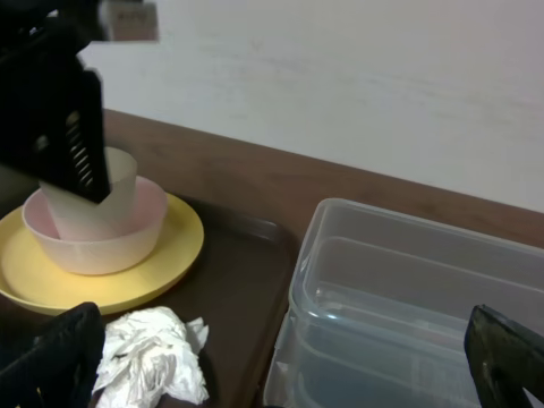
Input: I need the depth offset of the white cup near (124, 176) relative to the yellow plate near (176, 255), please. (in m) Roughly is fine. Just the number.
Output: -0.05
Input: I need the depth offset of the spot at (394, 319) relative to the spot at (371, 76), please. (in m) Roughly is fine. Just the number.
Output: -0.21
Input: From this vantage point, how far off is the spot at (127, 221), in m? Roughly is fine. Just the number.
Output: 0.31
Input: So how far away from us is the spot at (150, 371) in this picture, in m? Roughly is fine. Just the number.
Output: 0.23
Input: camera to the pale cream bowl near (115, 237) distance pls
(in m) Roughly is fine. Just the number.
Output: 0.30
